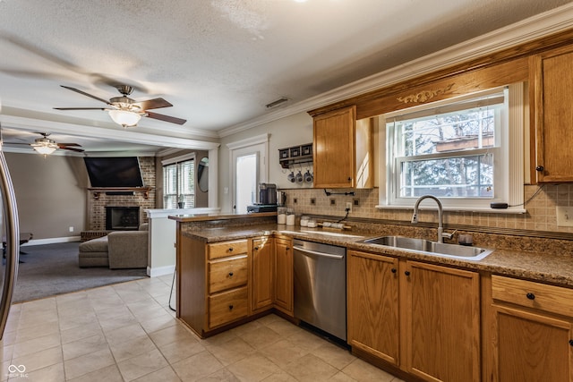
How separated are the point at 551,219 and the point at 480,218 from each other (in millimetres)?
399

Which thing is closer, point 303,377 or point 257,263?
point 303,377

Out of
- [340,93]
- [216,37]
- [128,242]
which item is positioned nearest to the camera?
[216,37]

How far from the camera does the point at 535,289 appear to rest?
54.1 inches

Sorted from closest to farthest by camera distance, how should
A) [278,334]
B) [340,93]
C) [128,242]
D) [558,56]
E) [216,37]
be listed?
[558,56]
[216,37]
[278,334]
[340,93]
[128,242]

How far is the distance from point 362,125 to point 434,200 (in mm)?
979

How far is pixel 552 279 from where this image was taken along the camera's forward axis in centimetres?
133

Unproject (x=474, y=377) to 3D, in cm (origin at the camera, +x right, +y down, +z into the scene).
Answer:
(108, 107, 157)

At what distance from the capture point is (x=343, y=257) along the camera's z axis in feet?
7.24

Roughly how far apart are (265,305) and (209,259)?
0.84 metres

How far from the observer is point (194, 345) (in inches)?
91.7

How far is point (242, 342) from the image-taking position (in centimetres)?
238

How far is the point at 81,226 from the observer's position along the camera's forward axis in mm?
7555

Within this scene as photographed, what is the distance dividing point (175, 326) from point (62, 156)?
7052 millimetres

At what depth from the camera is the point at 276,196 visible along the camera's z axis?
380 centimetres

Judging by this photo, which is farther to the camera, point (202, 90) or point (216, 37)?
point (202, 90)

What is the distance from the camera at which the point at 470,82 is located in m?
1.96

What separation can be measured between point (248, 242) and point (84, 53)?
7.02 ft

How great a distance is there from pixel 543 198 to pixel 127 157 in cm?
803

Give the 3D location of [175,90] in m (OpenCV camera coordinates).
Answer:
(-1.28, -1.15, 3.15)

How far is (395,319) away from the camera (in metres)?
1.91

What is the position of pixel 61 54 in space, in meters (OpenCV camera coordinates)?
(-1.88, -1.14, 2.29)
